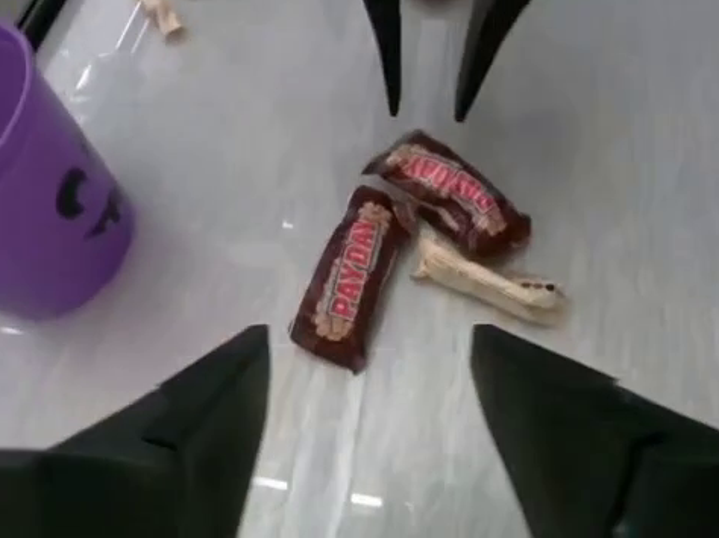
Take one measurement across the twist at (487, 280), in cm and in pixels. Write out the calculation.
Real size ≈ 7.4 cm
Endpoints: (418, 254), (564, 310)
Apparent size = √((564 - 418)² + (310 - 254)²) = 156 px
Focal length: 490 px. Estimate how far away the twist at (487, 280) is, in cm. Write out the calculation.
Depth = focal length × real size / apparent size = 490 × 7.4 / 156 = 23.2 cm
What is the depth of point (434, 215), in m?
0.265
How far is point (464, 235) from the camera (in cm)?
25.0
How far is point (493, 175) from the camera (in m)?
0.280
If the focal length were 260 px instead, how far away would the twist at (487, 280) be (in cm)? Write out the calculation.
Depth = focal length × real size / apparent size = 260 × 7.4 / 156 = 12.3 cm
